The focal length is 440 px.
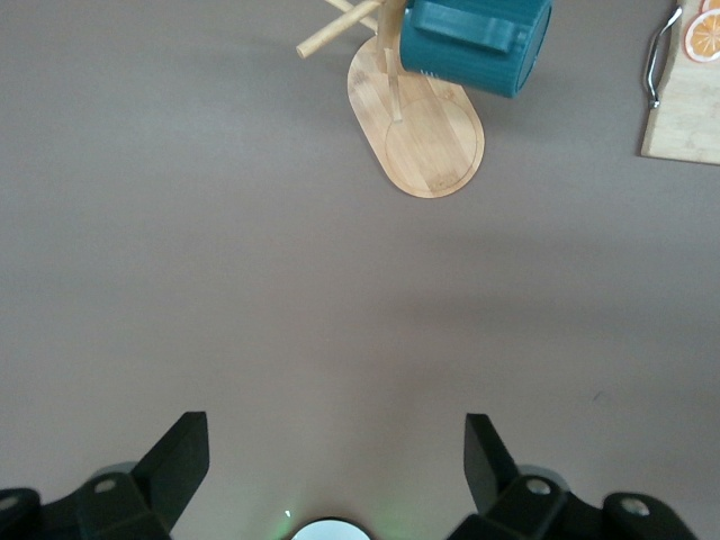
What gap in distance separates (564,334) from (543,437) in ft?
0.552

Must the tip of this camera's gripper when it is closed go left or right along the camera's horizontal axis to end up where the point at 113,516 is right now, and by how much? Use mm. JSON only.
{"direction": "left", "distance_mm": 44}

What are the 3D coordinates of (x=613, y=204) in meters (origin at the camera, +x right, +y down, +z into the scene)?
(0.342, -0.096, 0.592)

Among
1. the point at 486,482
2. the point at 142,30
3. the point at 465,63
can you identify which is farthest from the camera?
the point at 142,30

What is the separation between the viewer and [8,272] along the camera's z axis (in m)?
0.622

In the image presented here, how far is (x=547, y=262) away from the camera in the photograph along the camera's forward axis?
24.03 inches

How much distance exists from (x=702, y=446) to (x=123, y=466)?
35.47 inches

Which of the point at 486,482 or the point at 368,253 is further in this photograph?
the point at 368,253

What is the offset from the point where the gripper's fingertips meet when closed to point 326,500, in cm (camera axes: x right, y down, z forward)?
(-4.9, 30.1, 53.6)

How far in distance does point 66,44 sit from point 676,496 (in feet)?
3.617

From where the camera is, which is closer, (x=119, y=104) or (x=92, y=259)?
(x=119, y=104)

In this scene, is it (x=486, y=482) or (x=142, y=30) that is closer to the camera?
(x=486, y=482)

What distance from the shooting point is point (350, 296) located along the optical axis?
62.4cm

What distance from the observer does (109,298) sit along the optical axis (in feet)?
2.062

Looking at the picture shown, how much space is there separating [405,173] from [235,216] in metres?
0.239

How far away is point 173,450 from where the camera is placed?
0.124 m

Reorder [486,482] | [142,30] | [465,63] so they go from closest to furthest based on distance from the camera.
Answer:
1. [486,482]
2. [465,63]
3. [142,30]

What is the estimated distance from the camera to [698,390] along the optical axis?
0.652 meters

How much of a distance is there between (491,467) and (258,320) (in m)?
0.549

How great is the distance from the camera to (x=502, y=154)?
57.8cm

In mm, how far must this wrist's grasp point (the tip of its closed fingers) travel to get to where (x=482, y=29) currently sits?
287

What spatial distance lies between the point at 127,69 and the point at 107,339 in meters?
0.379

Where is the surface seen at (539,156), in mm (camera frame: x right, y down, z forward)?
(234, -157, 579)

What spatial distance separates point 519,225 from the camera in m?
0.599

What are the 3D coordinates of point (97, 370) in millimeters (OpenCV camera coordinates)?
(-403, 145, 654)

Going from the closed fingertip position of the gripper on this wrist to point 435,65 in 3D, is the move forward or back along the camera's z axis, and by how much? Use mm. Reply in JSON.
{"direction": "forward", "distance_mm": 181}

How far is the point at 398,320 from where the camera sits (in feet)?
2.070
